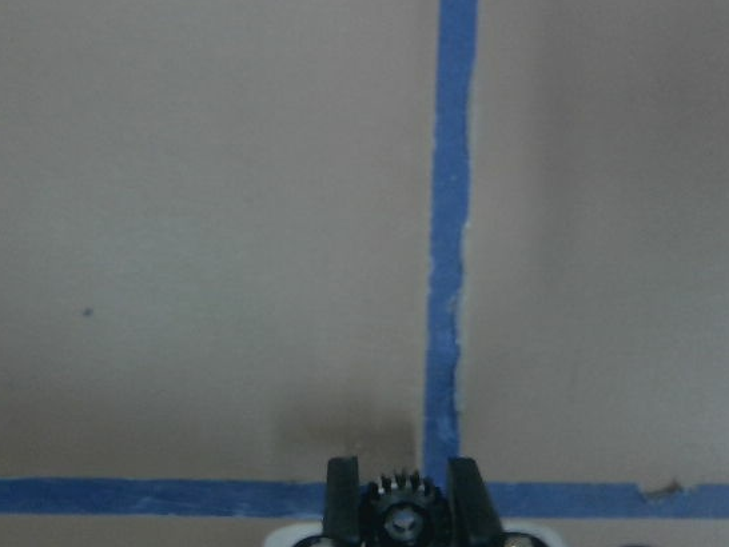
Would you say pixel (608, 531) sits under 7 centimetres away from the camera? No
please estimate depth for pixel (698, 146)
I need it in centimetres. Approx. 16.6 centimetres
Check: pixel (556, 460) nearer than 30 centimetres to camera? Yes
Measure how far pixel (556, 460) and pixel (251, 322) are from each other. I need it in centimetres. Approx. 9.1 centimetres
Depth of pixel (516, 246) from the viewer? I need it in centimetres. Approx. 16.4 centimetres
How far from the camera would you say pixel (613, 8) is? I need it in centimetres. Approx. 16.2 centimetres
30 centimetres — is pixel (477, 486) closer than that to the camera? Yes
Is pixel (251, 322) more distant from the camera than 12 centimetres? Yes
